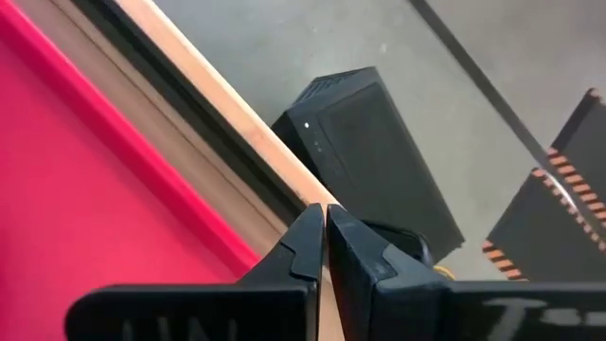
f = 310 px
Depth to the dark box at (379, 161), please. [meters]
About 0.698m.

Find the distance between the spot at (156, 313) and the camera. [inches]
About 1.4in.

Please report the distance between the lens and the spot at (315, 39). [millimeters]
About 1284mm.

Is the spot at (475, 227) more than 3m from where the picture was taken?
Nope.

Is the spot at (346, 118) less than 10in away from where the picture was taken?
Nope.

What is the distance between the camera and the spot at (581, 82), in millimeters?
About 1853mm.

